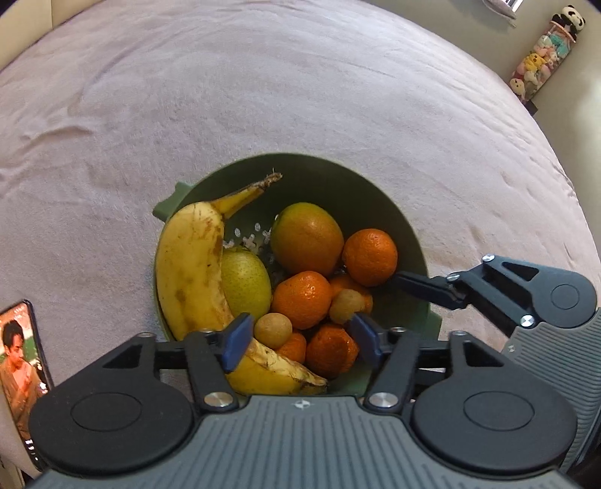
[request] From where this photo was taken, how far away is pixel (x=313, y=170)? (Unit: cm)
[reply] Approximately 23.0 cm.
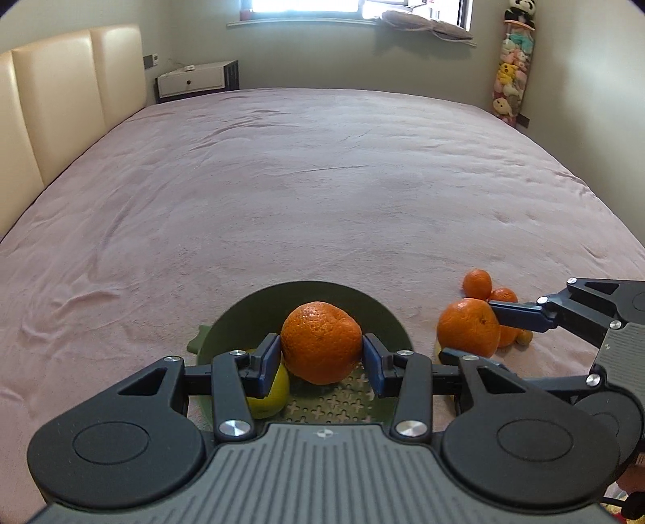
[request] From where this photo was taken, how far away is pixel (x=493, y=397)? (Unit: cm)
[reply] Approximately 6.5 cm.
